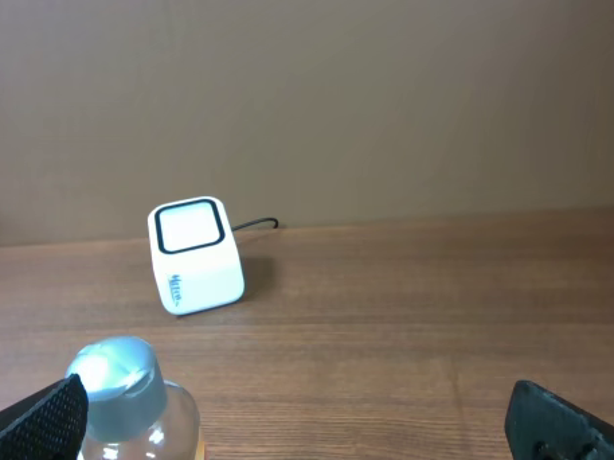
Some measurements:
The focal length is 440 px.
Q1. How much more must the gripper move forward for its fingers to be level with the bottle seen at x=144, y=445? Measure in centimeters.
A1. Close to 3.9cm.

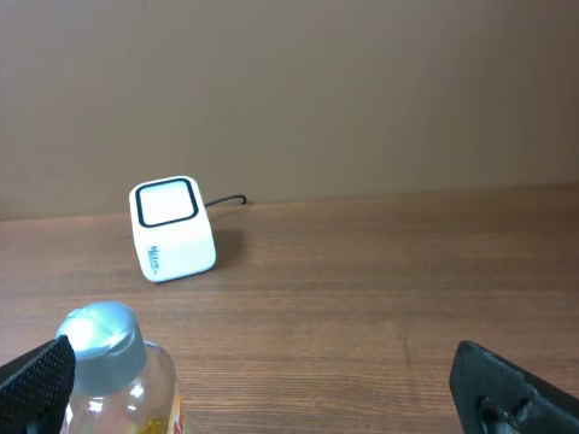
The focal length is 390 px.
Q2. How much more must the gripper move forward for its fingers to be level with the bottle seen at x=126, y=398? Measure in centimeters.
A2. Close to 3.9cm.

